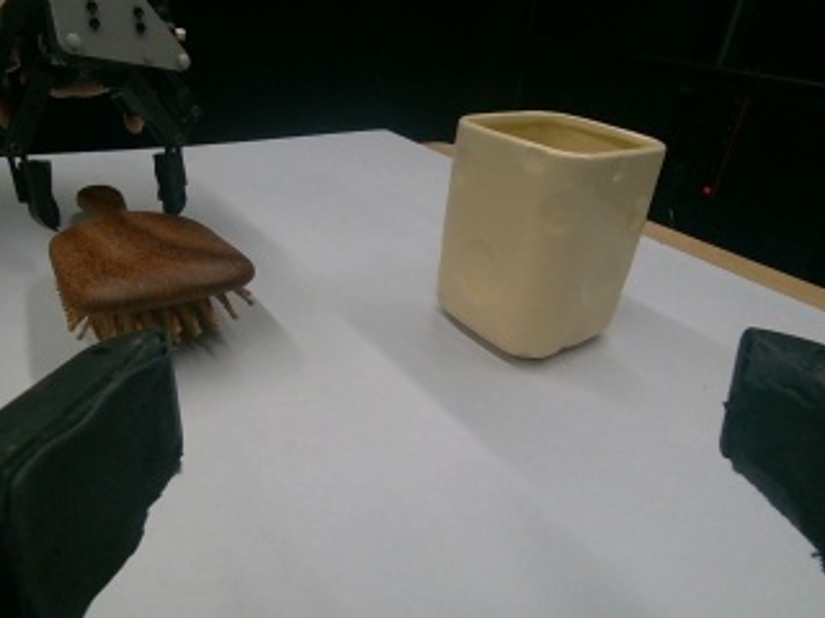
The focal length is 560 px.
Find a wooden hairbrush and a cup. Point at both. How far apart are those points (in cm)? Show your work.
Wooden hairbrush: at (145, 266), depth ≈ 25.5 cm
Cup: at (555, 173), depth ≈ 23.7 cm
Offset across the image ≈ 18.5 cm
Depth offset = 25.5 − 23.7 = 1.8 cm
Straight-line distance = √(offset across the image² + depth offset²) = √(18.5² + 1.8²) = 18.6 cm
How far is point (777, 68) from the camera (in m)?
1.582
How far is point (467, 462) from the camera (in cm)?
22.8
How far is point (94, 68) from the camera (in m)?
0.287
